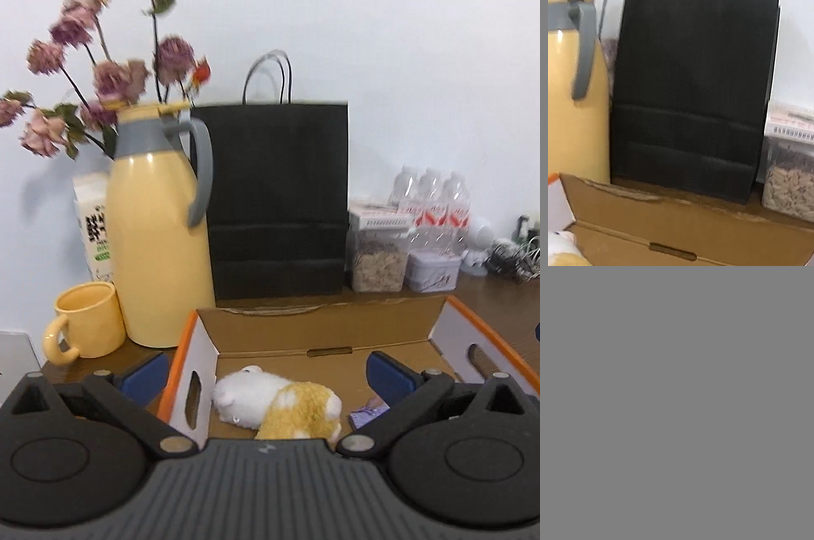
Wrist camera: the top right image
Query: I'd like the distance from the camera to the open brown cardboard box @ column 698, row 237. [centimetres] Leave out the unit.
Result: 34.4
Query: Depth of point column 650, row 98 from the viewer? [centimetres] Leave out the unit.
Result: 52.7
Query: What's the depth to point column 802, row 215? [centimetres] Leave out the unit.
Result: 45.9
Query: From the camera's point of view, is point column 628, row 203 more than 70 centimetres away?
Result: No
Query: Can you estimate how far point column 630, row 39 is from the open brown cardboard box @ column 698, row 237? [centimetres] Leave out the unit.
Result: 34.1
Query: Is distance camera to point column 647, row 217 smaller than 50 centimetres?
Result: Yes
